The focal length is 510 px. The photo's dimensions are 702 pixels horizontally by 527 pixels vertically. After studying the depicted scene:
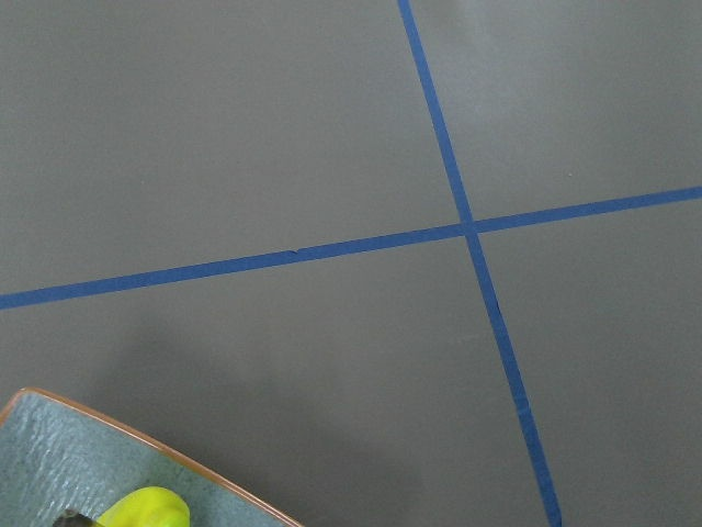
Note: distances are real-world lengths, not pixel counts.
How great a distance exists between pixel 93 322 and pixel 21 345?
0.153ft

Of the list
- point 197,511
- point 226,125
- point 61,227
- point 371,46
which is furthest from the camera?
point 371,46

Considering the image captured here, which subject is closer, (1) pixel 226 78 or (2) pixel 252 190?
(2) pixel 252 190

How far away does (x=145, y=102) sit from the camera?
39.9 centimetres

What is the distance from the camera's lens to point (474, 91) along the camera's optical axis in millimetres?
432

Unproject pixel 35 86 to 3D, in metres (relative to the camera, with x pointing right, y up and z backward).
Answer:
(-0.246, 0.140, -0.395)

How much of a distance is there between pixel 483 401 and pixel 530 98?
259 millimetres

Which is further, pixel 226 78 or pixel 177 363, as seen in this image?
pixel 226 78

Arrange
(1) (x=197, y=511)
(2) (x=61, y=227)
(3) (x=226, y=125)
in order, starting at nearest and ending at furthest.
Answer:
(1) (x=197, y=511) < (2) (x=61, y=227) < (3) (x=226, y=125)

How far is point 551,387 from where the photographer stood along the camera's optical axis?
0.359 m

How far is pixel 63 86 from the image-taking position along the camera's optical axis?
397 millimetres

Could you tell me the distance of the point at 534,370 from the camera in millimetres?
361

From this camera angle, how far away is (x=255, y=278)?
0.363m

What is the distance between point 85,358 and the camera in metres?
0.335

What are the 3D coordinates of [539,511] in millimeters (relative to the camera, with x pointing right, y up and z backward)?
(123, -160, -332)

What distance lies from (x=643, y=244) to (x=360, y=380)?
0.820ft

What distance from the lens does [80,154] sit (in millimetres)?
380

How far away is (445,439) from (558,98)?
30.1 centimetres

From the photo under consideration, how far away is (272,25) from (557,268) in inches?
12.13

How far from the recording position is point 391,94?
16.64 inches

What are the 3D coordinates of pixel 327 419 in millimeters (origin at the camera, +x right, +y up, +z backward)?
(-16, -102, -337)

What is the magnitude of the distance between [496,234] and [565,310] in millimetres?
75

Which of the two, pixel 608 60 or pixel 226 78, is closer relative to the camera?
pixel 226 78
